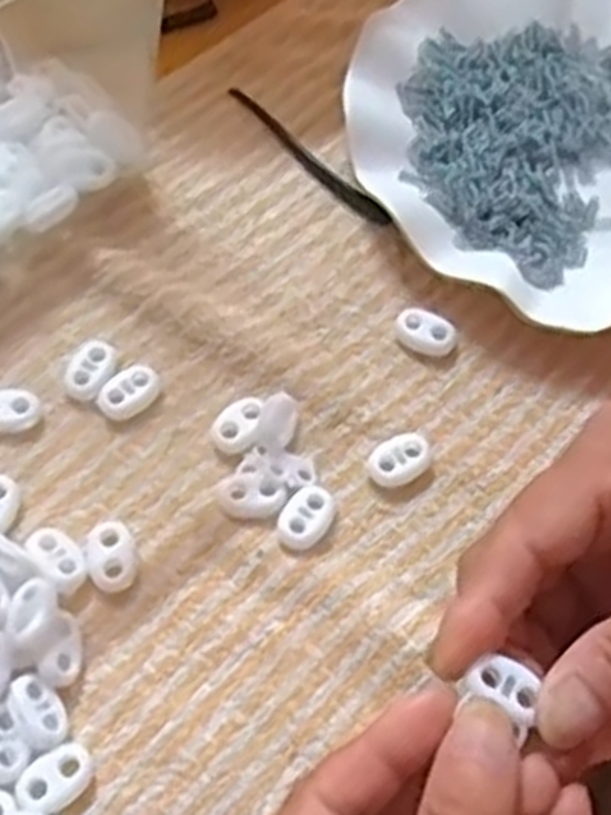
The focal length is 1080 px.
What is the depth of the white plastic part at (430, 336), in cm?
39.1
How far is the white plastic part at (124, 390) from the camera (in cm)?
37.3
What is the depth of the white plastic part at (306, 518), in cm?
35.4
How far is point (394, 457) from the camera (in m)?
0.362
